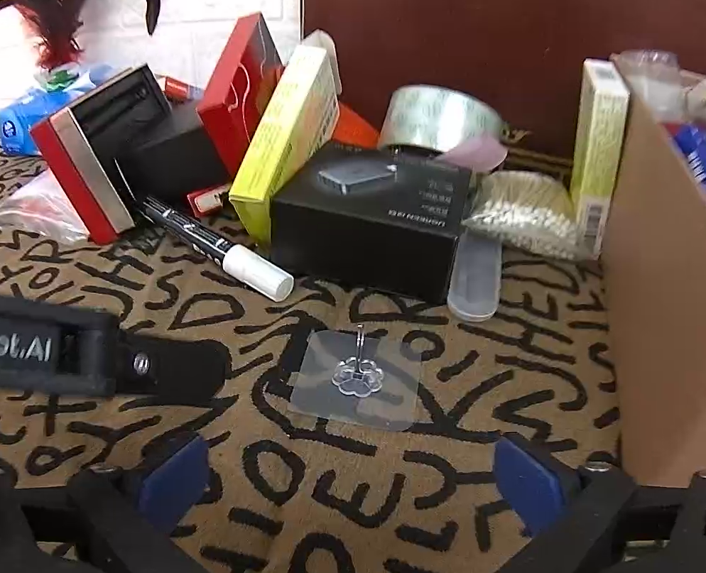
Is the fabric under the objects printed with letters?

Yes, it has black letters printed all over it.

How distant is the white cap at (258, 273) from the tape roll at (440, 118), in inches? A rough figure will do. Answer in JSON.

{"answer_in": 7}

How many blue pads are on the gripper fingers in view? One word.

Two

Which sits in front relative to the camera, the tape roll at (440, 118) or the black box at (369, 221)? Answer in JSON.

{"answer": "black box"}

closer one? the spot at (454, 97) / the white cap at (258, 273)
Answer in JSON.

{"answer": "white cap at (258, 273)"}

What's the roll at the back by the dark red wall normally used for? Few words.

Sealing or sticking things together

